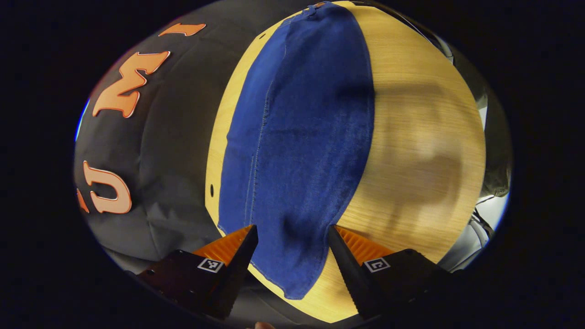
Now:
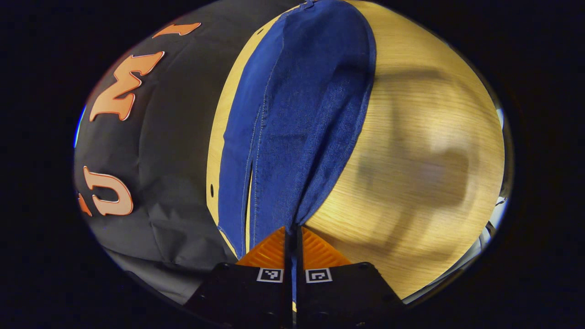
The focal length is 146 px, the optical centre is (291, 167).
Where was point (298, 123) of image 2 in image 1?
[295, 121]
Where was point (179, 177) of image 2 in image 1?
[179, 177]
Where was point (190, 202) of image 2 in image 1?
[189, 202]
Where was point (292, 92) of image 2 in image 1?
[290, 95]
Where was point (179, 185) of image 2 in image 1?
[178, 185]
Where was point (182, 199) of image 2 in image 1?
[181, 199]
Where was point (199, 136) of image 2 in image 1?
[200, 138]
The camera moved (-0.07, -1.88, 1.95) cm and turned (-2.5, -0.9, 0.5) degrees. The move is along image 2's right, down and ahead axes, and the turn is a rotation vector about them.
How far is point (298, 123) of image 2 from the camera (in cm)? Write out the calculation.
Same point in image 1: (295, 121)
Lens distortion: too large to triangulate
Depth by eye ~ 16.2 cm
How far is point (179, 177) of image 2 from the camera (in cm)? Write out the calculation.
Same point in image 1: (179, 177)
Lens distortion: too large to triangulate
Depth by eye ~ 56.1 cm
